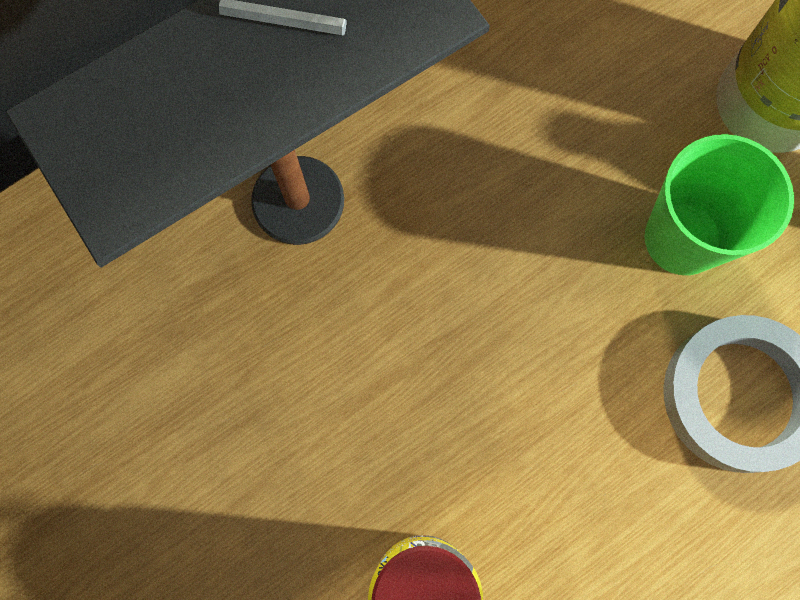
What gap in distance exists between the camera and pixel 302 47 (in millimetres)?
447

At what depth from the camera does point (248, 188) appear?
646 mm

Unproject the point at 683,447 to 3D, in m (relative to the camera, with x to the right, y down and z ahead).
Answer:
(0.201, 0.104, 0.597)

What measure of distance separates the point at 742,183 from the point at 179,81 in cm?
38.0

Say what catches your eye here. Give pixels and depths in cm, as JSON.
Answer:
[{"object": "cup", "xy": [718, 205], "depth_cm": 61.7}]

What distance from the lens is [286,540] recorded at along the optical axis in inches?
23.02

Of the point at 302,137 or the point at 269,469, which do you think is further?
the point at 269,469

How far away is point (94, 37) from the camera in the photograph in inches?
25.60

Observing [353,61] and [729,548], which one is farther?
[729,548]

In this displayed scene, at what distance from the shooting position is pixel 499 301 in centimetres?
62.3

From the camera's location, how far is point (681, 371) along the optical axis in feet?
1.92

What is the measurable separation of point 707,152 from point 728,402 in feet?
0.59

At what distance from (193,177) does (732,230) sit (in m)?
0.39

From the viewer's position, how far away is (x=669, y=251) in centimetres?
58.5

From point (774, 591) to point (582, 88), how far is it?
1.284 feet

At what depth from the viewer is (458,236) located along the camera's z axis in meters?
0.64

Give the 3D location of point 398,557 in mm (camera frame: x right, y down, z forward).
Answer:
(-1, 146, 478)

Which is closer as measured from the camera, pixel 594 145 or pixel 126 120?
pixel 126 120
